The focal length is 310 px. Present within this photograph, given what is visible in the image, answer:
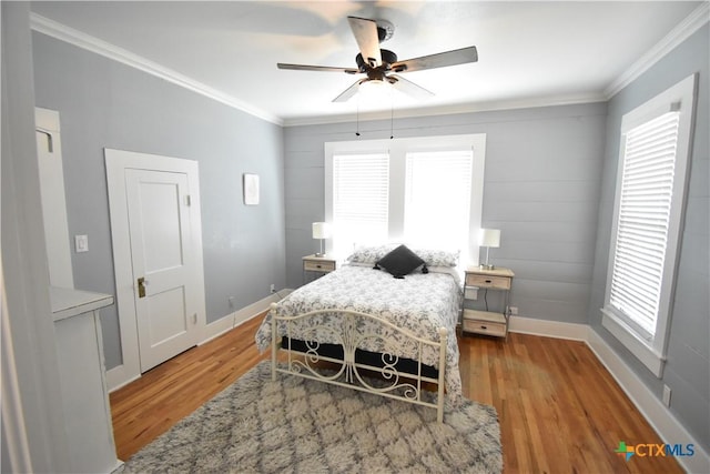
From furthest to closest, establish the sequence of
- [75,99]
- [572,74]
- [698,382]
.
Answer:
1. [572,74]
2. [75,99]
3. [698,382]

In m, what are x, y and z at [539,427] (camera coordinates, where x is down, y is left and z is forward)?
(1.33, -1.29, 2.15)

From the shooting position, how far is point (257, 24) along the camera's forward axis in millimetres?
2074

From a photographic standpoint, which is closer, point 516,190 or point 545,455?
point 545,455

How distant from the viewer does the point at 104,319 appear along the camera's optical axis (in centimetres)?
250

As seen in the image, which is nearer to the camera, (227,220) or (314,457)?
(314,457)

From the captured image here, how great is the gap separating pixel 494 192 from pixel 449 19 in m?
2.15

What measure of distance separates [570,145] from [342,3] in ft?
9.50

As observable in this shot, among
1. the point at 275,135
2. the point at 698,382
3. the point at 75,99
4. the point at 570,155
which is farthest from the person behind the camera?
the point at 275,135

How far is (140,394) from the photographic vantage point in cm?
250

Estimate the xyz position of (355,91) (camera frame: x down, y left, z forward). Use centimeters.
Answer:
(-114, 0, 243)

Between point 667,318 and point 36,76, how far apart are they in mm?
4505

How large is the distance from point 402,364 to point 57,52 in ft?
10.8

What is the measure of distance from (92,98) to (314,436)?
2.94m

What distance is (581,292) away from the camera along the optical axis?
11.3ft

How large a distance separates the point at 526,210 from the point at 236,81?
3.42m

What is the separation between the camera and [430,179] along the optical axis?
12.7 ft

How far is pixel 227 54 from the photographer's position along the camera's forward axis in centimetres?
250

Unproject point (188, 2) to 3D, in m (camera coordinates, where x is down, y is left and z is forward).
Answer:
(-1.40, 1.00, 1.84)

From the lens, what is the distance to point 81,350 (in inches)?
59.8

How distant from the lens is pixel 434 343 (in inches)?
82.8

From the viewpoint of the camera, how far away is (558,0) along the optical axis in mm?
1795

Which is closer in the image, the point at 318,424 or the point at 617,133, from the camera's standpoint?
the point at 318,424
